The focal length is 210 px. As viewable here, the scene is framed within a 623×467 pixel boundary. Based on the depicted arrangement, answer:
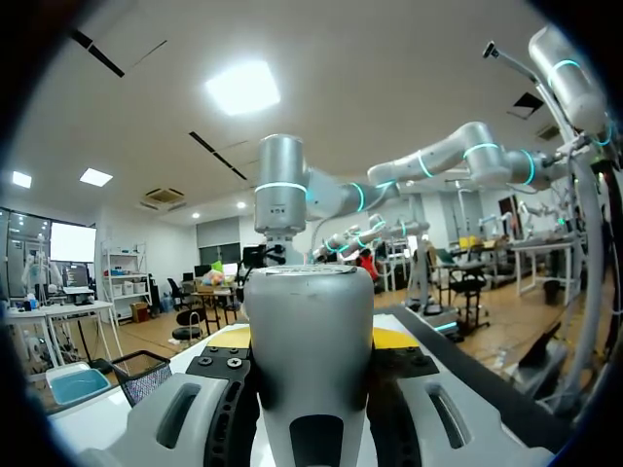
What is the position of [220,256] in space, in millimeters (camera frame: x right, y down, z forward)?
(-2576, 422, 5121)

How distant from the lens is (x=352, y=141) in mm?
2793

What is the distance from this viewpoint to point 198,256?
215.50 inches

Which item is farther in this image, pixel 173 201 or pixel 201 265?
pixel 201 265

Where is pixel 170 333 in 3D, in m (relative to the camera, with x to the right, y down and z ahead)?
(-2.340, 1.491, 2.459)

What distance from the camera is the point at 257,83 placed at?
4.581 ft

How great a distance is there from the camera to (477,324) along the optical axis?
1546mm

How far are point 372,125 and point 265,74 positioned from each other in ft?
5.330

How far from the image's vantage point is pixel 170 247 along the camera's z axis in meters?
4.517

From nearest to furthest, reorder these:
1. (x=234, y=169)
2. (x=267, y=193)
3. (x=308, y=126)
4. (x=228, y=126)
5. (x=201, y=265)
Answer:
(x=267, y=193)
(x=228, y=126)
(x=308, y=126)
(x=234, y=169)
(x=201, y=265)

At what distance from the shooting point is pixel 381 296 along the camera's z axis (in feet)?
13.040

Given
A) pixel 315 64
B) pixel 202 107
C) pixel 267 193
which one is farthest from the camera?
pixel 202 107

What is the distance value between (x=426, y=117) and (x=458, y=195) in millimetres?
2756

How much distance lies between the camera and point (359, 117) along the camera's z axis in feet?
7.249

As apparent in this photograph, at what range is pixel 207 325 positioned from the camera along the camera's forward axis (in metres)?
1.947

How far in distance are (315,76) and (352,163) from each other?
2163mm

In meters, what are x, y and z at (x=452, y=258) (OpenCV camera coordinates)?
(1.476, 0.192, 1.888)

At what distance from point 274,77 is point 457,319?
2.984 metres

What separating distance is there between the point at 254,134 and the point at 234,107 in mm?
672

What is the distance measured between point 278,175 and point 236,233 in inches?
206.00

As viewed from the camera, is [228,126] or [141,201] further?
[141,201]

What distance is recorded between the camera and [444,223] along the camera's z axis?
14.970 feet

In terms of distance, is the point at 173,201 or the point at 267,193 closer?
the point at 267,193
